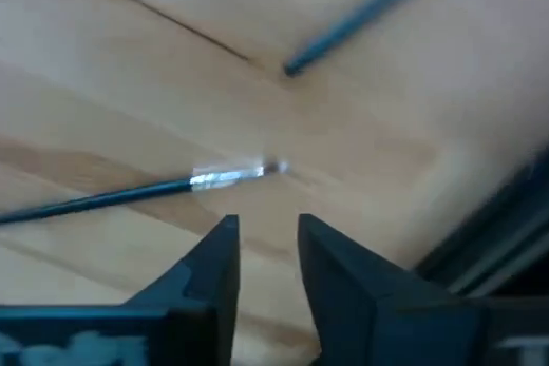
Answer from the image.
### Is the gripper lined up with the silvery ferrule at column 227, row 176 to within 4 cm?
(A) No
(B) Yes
B

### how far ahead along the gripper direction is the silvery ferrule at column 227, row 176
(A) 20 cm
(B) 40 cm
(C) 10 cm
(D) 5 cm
D

